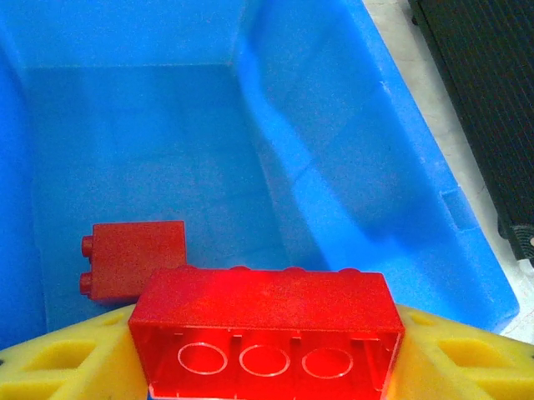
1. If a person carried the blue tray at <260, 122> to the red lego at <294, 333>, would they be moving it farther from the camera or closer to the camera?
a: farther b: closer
b
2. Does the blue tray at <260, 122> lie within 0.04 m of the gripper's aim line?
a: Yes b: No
a
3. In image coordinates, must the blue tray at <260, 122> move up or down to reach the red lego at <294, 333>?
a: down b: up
a
